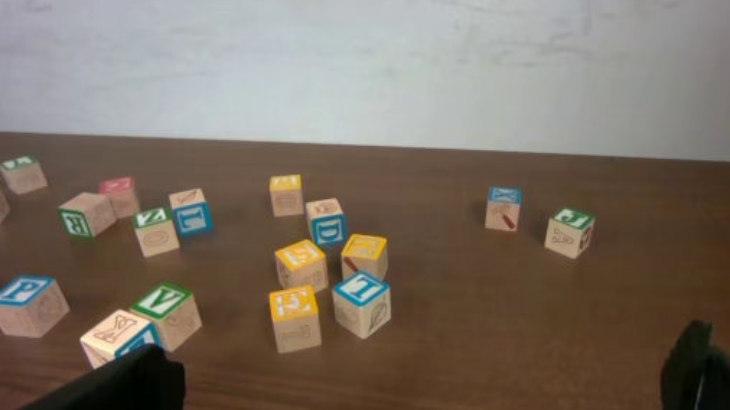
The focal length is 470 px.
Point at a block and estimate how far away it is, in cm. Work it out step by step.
Pixel: (29, 306)
Opposite edges: (12, 281), (46, 332)
Apparent span = √((46 - 12)² + (332 - 281)²) = 61 px
True span ≈ 4.4 cm
Distance = focal length × true span / apparent span = 470 × 4.4 / 61 = 33.9 cm
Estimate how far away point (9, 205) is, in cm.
50.1
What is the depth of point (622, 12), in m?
0.526
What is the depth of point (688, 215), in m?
0.480
